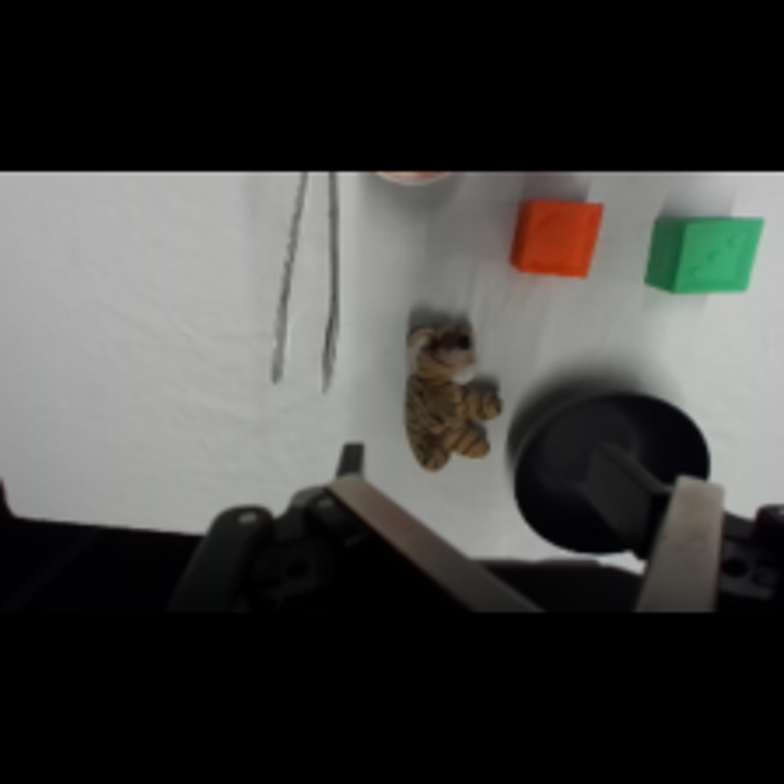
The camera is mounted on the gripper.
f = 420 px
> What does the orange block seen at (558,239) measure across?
About 5.6 centimeters, judging by the image.
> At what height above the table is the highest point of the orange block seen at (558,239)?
It reaches 4.9 centimeters.
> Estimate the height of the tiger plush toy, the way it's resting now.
I'd say 7.5 centimeters.
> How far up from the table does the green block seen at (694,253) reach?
I'd say 5.2 centimeters.
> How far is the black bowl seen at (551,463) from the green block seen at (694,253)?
Estimated: 22.6 centimeters.
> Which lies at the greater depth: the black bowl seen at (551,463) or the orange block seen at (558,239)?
My answer is the black bowl.
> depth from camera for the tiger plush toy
I'd estimate 36.6 centimeters.
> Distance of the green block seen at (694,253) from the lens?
It's roughly 32.4 centimeters from the lens.
